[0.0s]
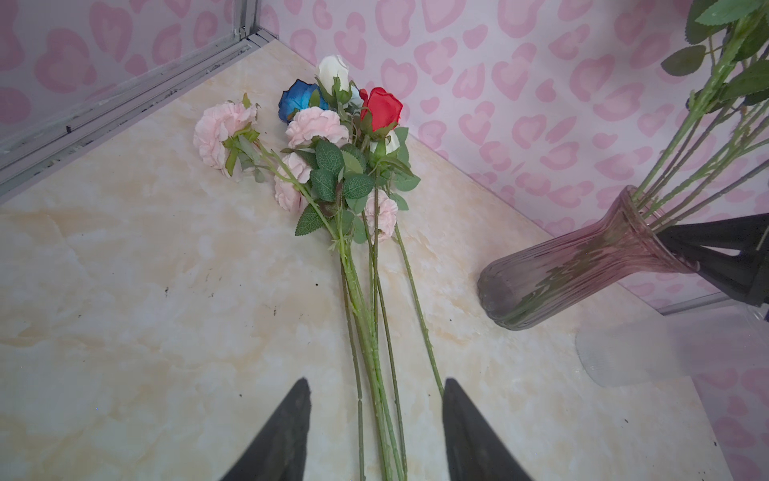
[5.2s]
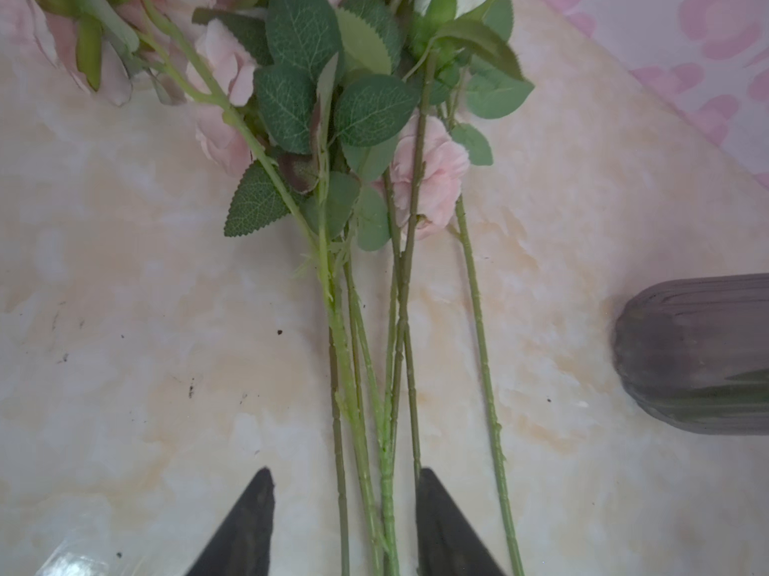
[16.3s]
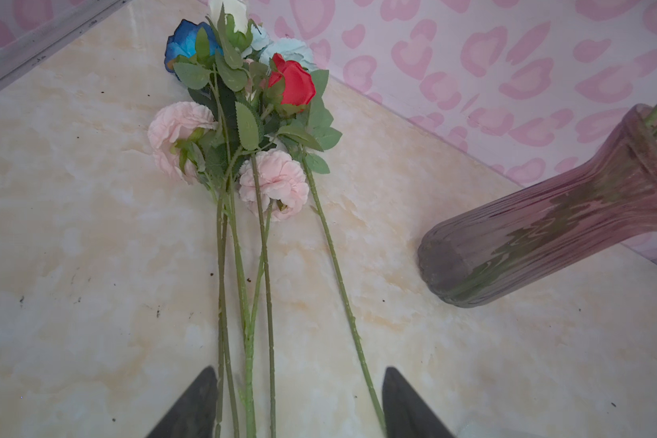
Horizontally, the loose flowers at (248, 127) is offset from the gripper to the left.
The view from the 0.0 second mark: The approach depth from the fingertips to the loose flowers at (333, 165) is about 252 millimeters.
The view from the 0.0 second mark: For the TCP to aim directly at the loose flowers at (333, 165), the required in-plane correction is 44 millimeters to the left and 20 millimeters up.
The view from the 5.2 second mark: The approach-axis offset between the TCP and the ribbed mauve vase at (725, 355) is 100 millimeters.
